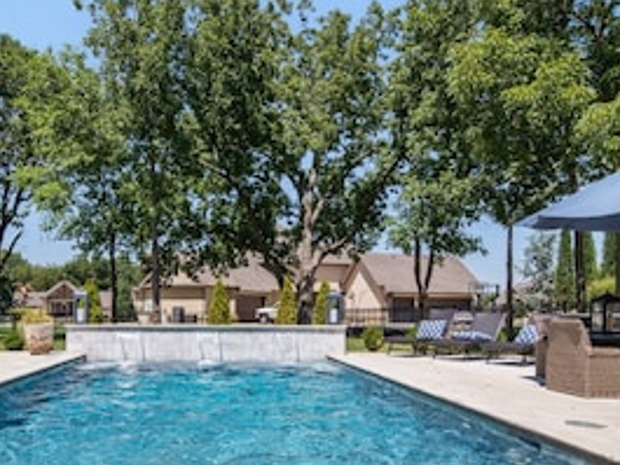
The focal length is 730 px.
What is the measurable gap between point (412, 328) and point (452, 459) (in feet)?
66.4

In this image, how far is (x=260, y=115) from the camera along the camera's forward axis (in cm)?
2670

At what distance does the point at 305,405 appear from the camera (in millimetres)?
10380

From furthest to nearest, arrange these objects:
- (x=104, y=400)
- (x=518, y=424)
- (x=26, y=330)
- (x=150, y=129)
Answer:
(x=150, y=129), (x=26, y=330), (x=104, y=400), (x=518, y=424)

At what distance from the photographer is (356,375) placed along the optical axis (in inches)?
551

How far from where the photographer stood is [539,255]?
51.8 meters

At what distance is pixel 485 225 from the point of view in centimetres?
2827

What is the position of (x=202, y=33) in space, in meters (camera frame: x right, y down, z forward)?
(-3.71, -6.53, 25.07)

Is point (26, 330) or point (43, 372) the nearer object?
point (43, 372)

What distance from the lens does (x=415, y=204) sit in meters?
24.8

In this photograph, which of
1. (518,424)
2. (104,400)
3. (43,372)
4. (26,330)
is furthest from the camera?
(26,330)

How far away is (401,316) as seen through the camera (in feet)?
179

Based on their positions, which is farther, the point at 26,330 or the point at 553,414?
the point at 26,330

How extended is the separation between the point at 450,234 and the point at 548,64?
10.0m

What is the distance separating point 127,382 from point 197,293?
46244 mm

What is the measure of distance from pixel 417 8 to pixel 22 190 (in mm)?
15786

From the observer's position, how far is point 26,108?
25.5 m

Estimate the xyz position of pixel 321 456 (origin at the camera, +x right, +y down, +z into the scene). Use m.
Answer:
(0.11, 2.19, 6.90)

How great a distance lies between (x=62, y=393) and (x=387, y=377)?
17.3 ft

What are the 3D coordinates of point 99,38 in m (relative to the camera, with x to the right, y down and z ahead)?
(-7.16, -6.46, 24.77)

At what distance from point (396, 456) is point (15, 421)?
4596 millimetres

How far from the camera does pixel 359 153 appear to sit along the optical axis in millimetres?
26995

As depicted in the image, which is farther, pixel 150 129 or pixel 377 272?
pixel 377 272
